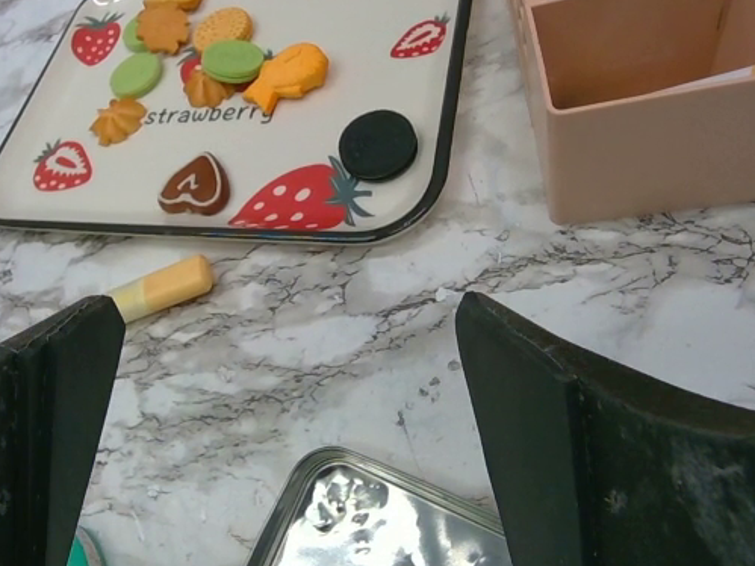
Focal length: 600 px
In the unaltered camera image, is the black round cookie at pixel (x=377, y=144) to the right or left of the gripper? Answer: Right
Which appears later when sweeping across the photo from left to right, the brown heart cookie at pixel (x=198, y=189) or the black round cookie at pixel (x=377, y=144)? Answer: The black round cookie
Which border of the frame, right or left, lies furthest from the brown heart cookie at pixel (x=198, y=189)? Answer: Right
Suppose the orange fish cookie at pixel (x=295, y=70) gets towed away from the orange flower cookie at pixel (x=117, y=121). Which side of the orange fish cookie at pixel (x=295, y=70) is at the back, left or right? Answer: Left
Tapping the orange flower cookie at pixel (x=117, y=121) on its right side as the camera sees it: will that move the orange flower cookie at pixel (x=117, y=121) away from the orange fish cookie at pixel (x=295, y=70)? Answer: Yes
